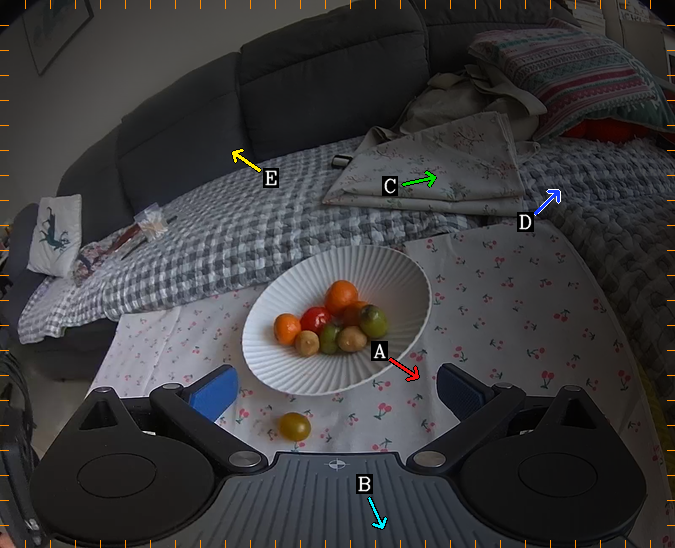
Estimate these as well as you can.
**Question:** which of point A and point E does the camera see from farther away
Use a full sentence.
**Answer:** Seen from the camera, of point A and point E the further one is point E.

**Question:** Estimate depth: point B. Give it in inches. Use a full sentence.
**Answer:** The depth of point B is 1.6in.

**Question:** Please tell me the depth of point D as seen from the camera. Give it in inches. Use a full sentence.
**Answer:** The z-distance from the camera to point D is 14.3in.

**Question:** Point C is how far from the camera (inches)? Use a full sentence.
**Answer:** Point C sits 17.9in from the camera.

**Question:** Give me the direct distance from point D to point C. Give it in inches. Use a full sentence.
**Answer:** Going straight from point D to point C covers 7.8in.

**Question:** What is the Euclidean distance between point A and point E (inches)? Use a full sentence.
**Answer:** Going straight from point A to point E covers 35.3in.

